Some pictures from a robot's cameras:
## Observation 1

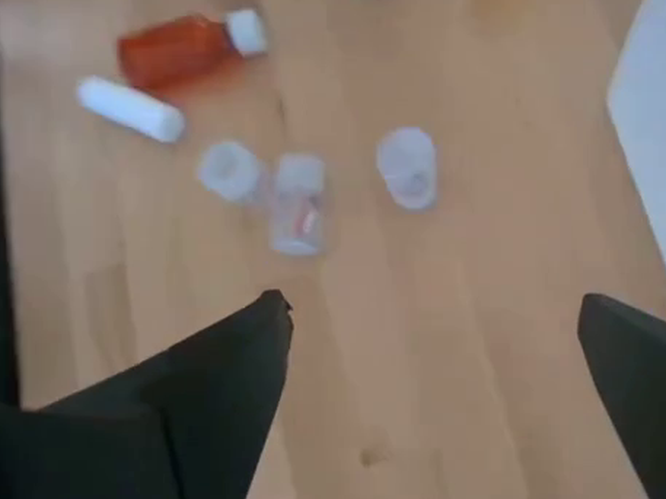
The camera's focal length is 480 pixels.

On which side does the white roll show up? Left.
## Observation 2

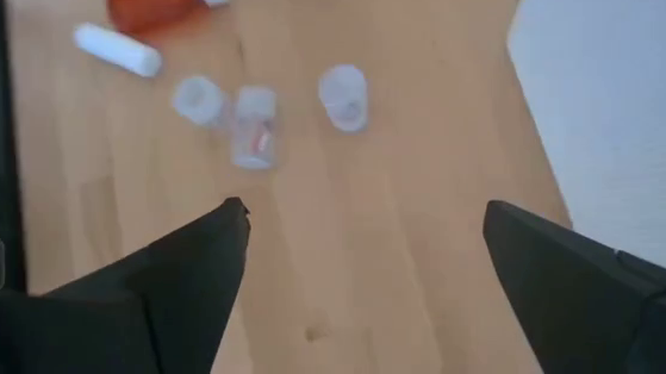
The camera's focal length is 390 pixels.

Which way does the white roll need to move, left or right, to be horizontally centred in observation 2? Right.
